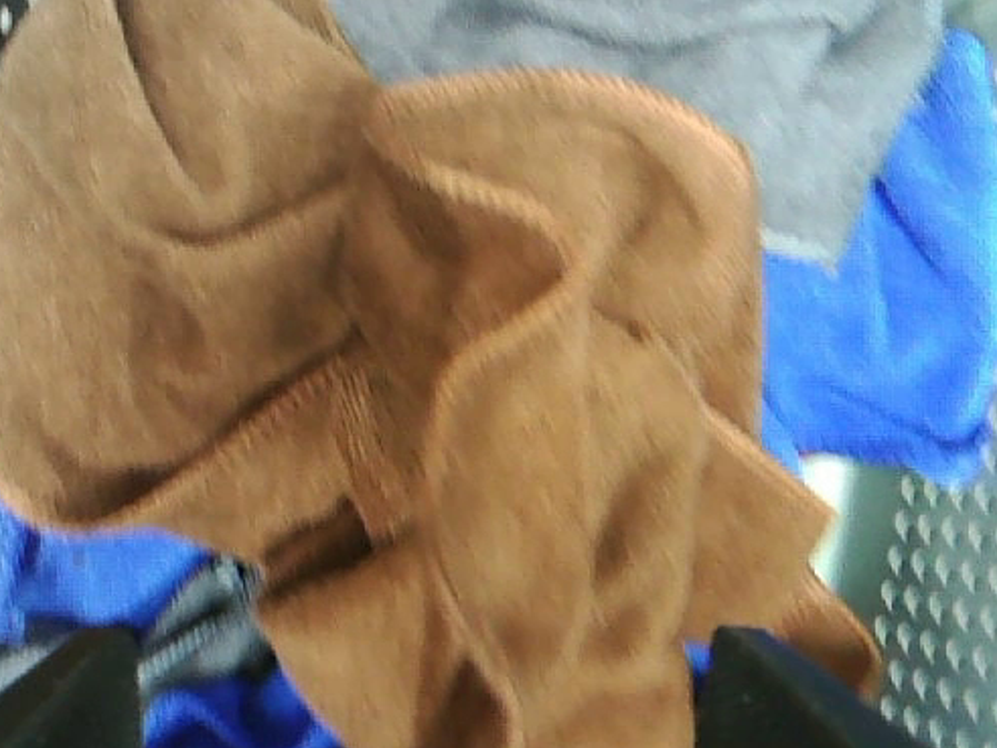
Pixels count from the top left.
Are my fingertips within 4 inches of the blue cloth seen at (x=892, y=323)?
No.
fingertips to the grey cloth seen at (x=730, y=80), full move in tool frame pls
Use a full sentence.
The fingertips will meet the grey cloth seen at (x=730, y=80) after a gripper-frame move of 3.1 inches right, 2.6 inches up and 6.4 inches forward.
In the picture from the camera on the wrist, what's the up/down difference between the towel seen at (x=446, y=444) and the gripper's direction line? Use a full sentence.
To bring the jaws onto the towel seen at (x=446, y=444) vertically in the wrist view, the gripper should travel 0.7 inches up.
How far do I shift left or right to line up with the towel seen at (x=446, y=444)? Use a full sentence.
With respect to the gripper tips, the lateral displacement of the towel seen at (x=446, y=444) is 0.2 inches right.
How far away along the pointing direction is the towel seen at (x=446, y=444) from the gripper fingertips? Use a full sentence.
Along where the gripper points, the separation between its tips and the towel seen at (x=446, y=444) is 1.6 inches.
